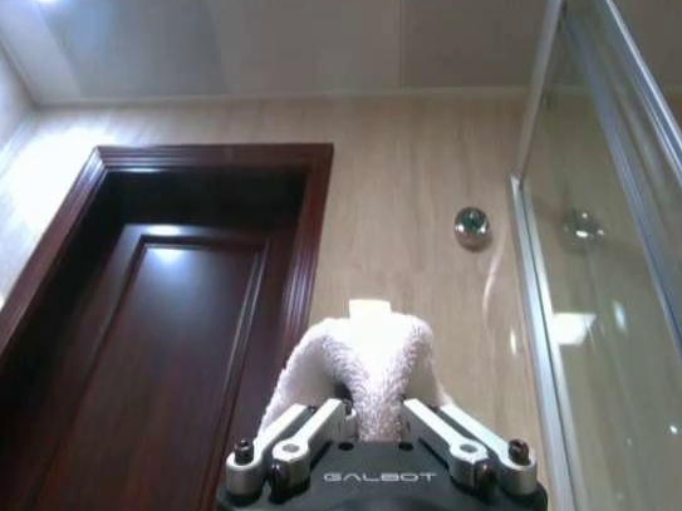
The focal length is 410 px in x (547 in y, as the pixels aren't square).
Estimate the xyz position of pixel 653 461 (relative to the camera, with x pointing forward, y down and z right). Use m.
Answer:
(0.529, 0.208, 0.421)

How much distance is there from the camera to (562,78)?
2.789ft

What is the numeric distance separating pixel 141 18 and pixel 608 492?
5.081ft

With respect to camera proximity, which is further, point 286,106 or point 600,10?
point 286,106

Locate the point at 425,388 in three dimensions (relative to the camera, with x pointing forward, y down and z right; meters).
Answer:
(0.201, 0.050, 0.042)

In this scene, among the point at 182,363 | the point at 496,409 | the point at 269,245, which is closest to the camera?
the point at 496,409

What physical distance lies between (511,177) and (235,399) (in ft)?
2.807

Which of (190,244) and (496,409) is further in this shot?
(190,244)

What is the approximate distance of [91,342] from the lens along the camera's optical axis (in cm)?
111.9

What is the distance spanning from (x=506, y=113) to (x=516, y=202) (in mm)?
335

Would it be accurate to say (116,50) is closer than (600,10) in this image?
No

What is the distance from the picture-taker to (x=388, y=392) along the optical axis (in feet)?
0.616

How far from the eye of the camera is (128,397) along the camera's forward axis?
1.025m

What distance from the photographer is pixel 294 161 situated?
4.054ft

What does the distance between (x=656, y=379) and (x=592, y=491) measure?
0.790 feet

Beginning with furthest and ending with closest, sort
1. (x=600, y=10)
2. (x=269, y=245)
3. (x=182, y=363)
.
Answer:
(x=269, y=245)
(x=182, y=363)
(x=600, y=10)

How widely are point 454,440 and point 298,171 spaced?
112.9cm

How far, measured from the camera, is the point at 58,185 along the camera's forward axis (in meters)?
1.309

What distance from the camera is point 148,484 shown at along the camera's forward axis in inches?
35.91

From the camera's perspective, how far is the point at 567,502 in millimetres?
692

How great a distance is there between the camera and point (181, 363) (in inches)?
41.76

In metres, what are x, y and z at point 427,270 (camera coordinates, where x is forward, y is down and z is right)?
(1.008, 0.028, 0.217)

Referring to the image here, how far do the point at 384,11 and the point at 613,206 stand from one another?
2.718 feet
